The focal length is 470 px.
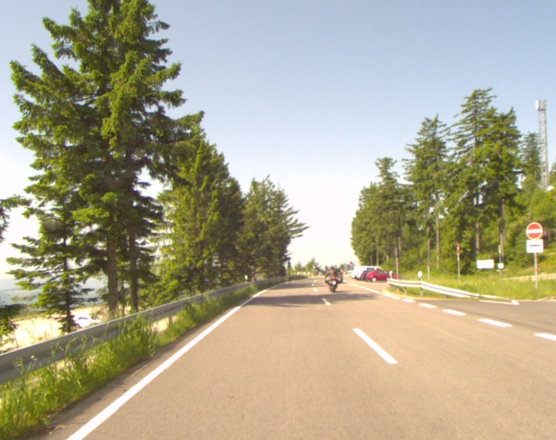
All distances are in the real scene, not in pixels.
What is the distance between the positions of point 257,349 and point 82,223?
907cm

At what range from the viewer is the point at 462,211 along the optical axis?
2018 inches

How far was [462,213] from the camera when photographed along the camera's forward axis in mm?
50979

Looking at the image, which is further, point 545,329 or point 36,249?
point 36,249

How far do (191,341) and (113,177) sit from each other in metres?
12.7

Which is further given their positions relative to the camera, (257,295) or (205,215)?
(205,215)

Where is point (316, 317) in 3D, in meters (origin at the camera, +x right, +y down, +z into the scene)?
(1.24, 3.16, 14.68)

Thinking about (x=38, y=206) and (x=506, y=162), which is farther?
(x=506, y=162)

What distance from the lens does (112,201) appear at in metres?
16.5

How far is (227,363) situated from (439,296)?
15857 mm

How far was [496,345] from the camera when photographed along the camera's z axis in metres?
8.85

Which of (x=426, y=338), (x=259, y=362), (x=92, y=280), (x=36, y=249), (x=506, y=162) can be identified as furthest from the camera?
(x=506, y=162)

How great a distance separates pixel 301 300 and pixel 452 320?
9761mm

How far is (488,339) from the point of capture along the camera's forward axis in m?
9.64

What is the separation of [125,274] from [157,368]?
13279mm

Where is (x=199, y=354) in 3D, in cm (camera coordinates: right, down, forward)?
(-155, 267, 897)

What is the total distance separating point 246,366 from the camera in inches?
305

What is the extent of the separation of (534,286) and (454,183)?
31338 mm

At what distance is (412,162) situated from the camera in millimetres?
74790

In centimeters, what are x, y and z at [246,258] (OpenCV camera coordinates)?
(-358, 451, 5275)

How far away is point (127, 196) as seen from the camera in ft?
68.2

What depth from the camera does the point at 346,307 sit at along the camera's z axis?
58.3ft

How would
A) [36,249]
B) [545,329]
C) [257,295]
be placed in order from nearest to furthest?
[545,329], [36,249], [257,295]
